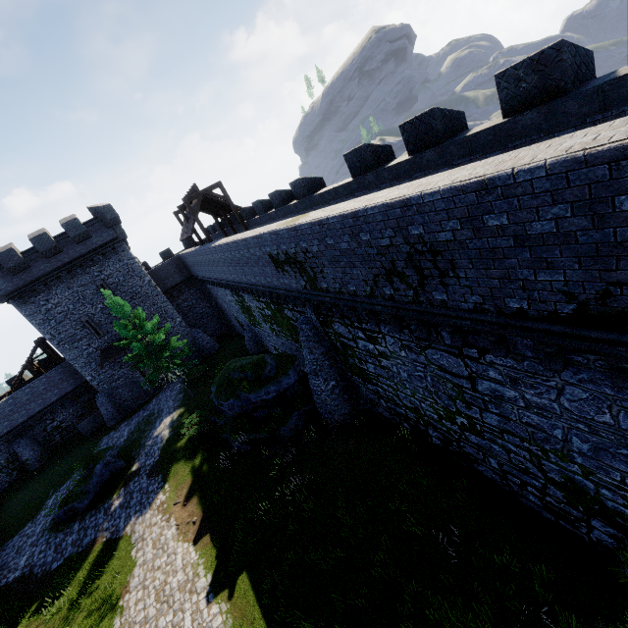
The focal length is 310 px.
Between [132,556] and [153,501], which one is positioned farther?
[153,501]

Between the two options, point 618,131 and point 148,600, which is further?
point 148,600

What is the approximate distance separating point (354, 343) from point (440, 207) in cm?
800

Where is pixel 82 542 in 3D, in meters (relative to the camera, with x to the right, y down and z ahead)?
(-12.95, 12.78, 17.59)

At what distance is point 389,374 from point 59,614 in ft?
60.1

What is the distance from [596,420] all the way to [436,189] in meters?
5.32

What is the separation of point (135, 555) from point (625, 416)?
1971 centimetres

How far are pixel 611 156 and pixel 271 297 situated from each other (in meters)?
15.4

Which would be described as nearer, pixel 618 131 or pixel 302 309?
pixel 618 131

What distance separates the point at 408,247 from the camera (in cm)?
632

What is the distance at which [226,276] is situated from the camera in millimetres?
21312

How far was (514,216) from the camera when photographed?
4363 mm

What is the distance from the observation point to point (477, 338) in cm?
707

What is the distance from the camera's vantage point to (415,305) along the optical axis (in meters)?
7.24

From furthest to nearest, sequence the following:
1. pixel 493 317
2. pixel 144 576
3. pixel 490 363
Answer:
pixel 144 576
pixel 490 363
pixel 493 317

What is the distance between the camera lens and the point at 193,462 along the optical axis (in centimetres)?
1927

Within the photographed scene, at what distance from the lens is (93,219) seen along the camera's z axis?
27.5 metres

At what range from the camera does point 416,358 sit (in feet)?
31.6

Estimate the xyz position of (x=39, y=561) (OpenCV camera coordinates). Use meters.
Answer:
(-15.27, 13.80, 17.48)

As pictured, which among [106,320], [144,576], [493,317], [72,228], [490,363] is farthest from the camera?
[106,320]

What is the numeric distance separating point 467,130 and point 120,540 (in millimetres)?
23651

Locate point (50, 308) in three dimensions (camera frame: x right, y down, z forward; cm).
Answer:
(-2280, -47, 2717)

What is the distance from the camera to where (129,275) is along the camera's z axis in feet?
97.6
